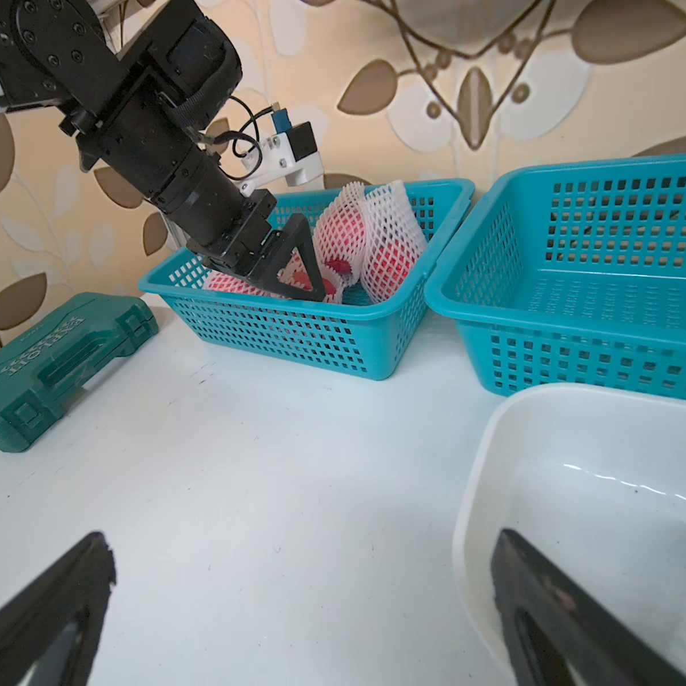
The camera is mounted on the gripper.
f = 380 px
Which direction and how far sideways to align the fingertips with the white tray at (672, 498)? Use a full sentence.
Lining my fingers up with the white tray at (672, 498) takes a sideways move of 8.9 in to the right.
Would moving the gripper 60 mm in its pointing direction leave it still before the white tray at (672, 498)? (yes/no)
Yes
